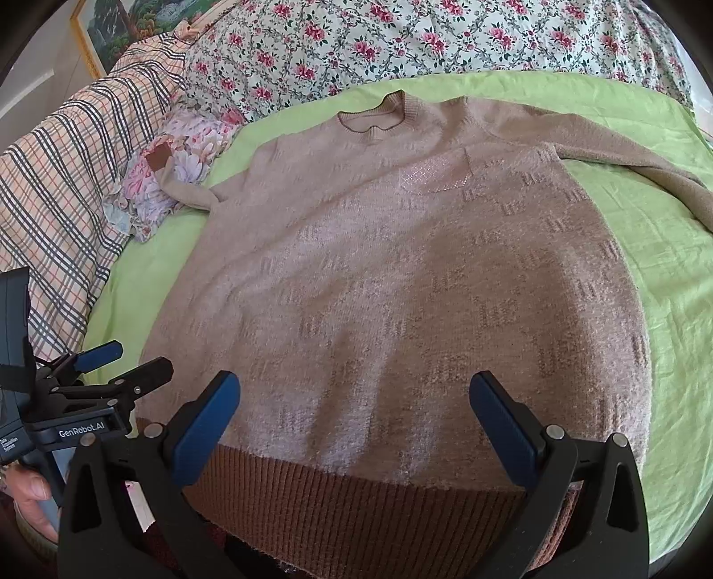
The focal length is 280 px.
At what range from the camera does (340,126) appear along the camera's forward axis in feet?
1.377

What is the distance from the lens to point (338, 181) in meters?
0.323

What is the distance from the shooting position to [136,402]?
0.213 meters

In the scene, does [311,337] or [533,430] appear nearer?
[533,430]

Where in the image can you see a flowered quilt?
(401,40)

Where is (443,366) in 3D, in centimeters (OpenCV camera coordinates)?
(5.2, 4.1, 14.7)

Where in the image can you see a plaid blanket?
[67, 177]

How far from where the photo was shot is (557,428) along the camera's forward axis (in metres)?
0.061

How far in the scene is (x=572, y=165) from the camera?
205 millimetres

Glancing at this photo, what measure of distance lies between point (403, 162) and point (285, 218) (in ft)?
0.543

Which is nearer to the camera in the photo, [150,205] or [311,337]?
[311,337]

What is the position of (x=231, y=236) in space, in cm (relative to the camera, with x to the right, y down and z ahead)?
(-15.7, -7.5, 32.6)

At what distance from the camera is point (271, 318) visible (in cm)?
21.8

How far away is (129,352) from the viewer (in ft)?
0.899

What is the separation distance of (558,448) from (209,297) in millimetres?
294

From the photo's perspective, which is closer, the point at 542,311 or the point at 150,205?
the point at 542,311

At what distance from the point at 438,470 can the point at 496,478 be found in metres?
0.030

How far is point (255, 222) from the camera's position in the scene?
32.9cm

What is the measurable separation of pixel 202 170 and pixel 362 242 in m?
0.593
